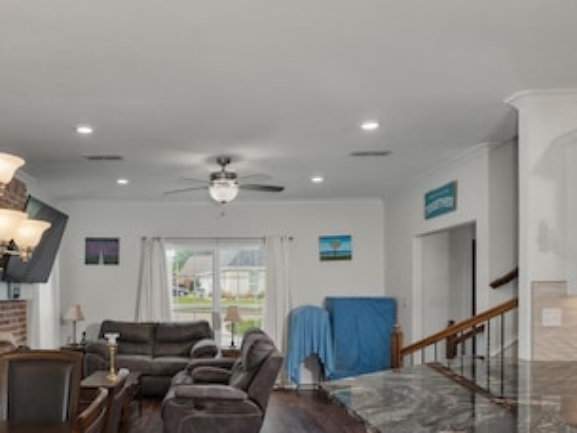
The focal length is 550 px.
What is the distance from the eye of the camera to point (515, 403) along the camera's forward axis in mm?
2494

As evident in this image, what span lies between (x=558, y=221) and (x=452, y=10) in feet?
5.85

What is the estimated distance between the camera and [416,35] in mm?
2880

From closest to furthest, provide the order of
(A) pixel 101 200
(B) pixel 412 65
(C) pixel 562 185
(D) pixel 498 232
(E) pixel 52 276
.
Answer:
(B) pixel 412 65, (C) pixel 562 185, (D) pixel 498 232, (E) pixel 52 276, (A) pixel 101 200

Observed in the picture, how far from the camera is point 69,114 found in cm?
361

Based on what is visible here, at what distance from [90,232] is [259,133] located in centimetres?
391

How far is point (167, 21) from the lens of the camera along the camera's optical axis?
98.1 inches

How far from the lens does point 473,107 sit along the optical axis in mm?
4074

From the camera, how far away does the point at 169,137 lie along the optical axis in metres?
4.30

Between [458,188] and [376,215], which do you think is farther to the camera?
[376,215]

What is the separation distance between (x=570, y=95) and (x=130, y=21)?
2.77 m

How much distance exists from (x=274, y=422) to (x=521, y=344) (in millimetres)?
2559

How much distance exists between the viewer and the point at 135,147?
4.52 m

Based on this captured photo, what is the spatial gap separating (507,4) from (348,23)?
24.9 inches

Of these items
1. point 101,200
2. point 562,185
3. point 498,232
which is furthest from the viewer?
point 101,200

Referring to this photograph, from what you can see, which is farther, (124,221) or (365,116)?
(124,221)

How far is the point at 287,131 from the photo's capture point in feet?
14.4

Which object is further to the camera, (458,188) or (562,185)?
(458,188)

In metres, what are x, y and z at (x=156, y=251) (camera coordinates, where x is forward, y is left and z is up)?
(7.30, 1.80, -0.47)

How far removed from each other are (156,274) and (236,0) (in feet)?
17.7

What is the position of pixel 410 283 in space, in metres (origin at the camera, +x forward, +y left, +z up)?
(6.74, -1.33, -0.80)

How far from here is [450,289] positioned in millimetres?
6805

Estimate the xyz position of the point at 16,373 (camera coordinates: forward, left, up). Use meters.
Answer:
(2.58, 1.40, -0.81)
